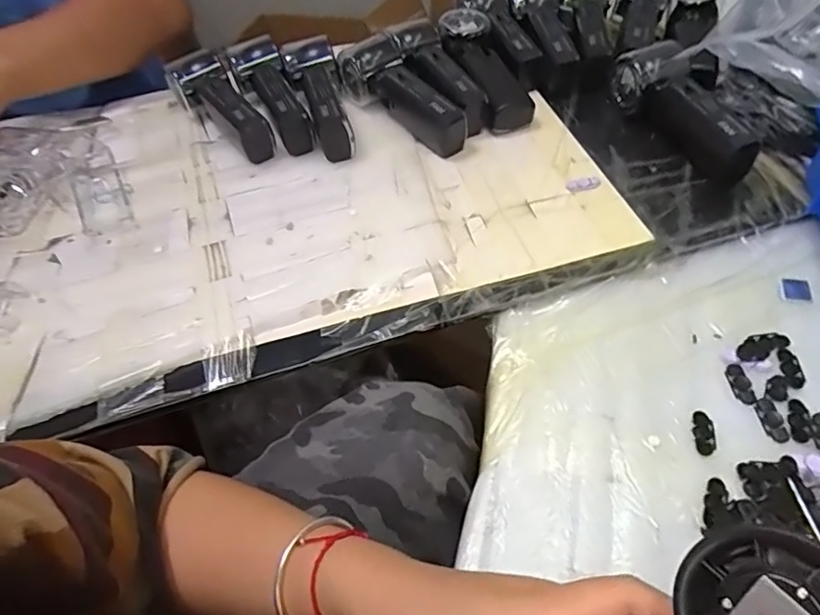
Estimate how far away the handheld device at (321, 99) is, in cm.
54.2
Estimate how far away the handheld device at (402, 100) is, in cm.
53.7
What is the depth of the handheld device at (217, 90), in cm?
54.4
